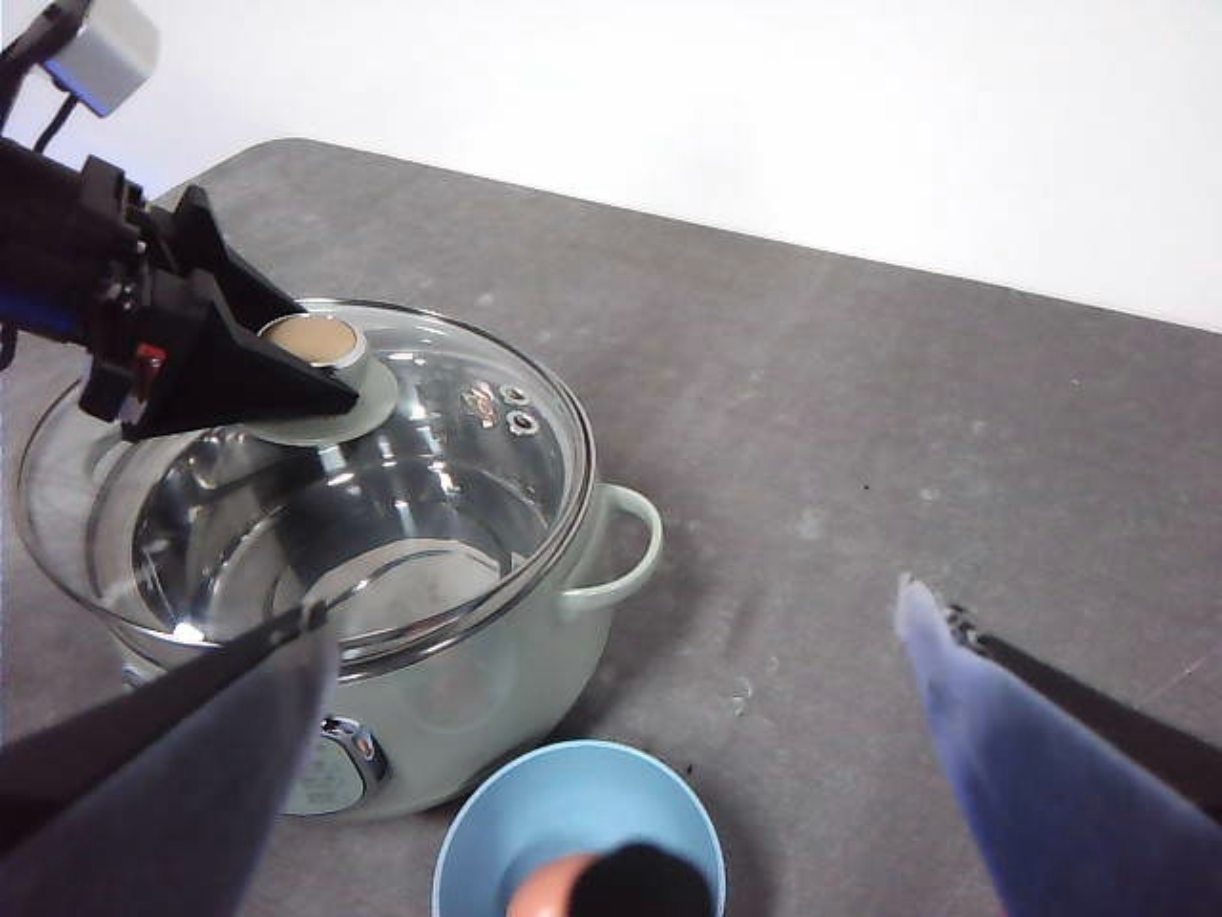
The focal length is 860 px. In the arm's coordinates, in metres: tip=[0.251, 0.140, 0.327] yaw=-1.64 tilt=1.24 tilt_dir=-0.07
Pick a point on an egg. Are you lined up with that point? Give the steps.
Egg: at (545, 889)
Spot straight below the gripper: below the picture
Gap right in the picture ≈ -0.029 m
Gap up in the picture ≈ 0.077 m
Picture right, in the arm's axes = (cos(yaw), sin(yaw)) = (cos(-1.64), sin(-1.64)) = (-0.069, -0.998)
Picture up, in the arm's axes = (-sin(yaw), cos(yaw)) = (0.998, -0.069)
Move = gap right × picture right + gap up × picture up = -0.029 × (-0.069, -0.998) + 0.077 × (0.998, -0.069) = (0.079, 0.024) m
Goal = tip + move = (0.251, 0.140) + (0.079, 0.024) = (0.330, 0.164) m
Distance to move = √(0.079² + 0.024²) = 0.083 m
Lined up (within 0.02 m)? 0.083 ≥ 0.02, so no
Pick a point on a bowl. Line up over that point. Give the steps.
Bowl: at (573, 793)
Spot straight below the gripper: below the picture
Gap right in the picture ≈ -0.020 m
Gap up in the picture ≈ 0.124 m
Picture right, in the arm's axes = (cos(yaw), sin(yaw)) = (cos(-1.64), sin(-1.64)) = (-0.069, -0.998)
Picture up, in the arm's axes = (-sin(yaw), cos(yaw)) = (0.998, -0.069)
Move = gap right × picture right + gap up × picture up = -0.020 × (-0.069, -0.998) + 0.124 × (0.998, -0.069) = (0.125, 0.011) m
Goal = tip + move = (0.251, 0.140) + (0.125, 0.011) = (0.376, 0.151) m
Distance to move = √(0.125² + 0.011²) = 0.125 m
Lined up already (within 0.02 m)? 0.125 ≥ 0.02, so no
